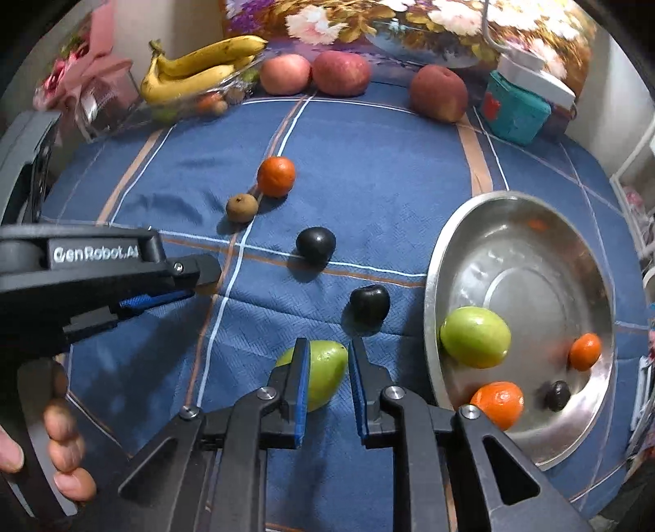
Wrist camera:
1. Reading the picture as a north-up map, is the green mango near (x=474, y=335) further south than the orange near (x=276, y=174)?
Yes
2. Seen from the camera, does reaching the orange near (x=276, y=174) from its right put the hand between the green mango and the orange near (x=276, y=174)?
Yes
3. Would you be wrong to say the green mango is in neither the centre nor the right of the picture?
Yes
4. With focus locked on the orange near (x=276, y=174), does the green apple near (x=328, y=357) sit behind the focus or in front of the focus?
In front of the focus
5. To bring the camera into contact with one of the orange near (x=276, y=174) or the green apple, which needs more travel?
The orange
